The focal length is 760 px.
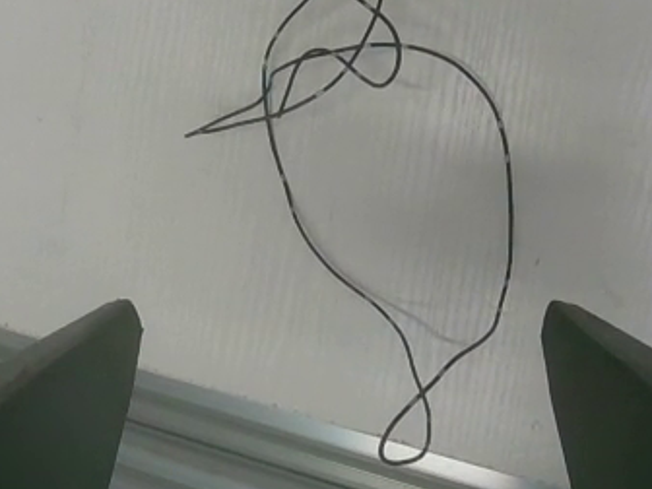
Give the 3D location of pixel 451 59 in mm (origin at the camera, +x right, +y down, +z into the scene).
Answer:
(47, -70, 282)

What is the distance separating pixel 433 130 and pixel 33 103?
0.598 ft

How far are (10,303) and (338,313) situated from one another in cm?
16.5

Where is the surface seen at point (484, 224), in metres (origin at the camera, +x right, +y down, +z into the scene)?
(0.060, -0.008, 0.288)

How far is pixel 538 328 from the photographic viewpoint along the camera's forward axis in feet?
0.945

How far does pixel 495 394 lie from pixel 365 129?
0.382 feet

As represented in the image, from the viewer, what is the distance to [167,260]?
1.095 ft

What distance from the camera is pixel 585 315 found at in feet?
0.438

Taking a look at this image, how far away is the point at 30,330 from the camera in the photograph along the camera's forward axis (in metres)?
0.364

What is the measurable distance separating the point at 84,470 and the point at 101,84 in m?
0.242

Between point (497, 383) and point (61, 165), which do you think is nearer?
point (497, 383)

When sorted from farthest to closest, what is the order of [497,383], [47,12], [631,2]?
[47,12], [497,383], [631,2]

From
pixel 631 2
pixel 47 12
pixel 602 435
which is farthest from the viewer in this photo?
pixel 47 12

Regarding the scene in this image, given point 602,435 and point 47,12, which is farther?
point 47,12

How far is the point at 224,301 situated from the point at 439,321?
0.093m

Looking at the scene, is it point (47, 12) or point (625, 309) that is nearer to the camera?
point (625, 309)

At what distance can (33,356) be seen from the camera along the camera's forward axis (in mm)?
113

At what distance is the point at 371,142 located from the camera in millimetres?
297

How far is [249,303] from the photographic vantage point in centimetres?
32.5

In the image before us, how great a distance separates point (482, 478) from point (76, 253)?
20.3cm

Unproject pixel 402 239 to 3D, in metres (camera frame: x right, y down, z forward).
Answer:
(0.030, -0.002, 0.299)

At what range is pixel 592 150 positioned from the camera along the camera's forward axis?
272mm

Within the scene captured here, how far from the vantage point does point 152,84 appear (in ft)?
1.059
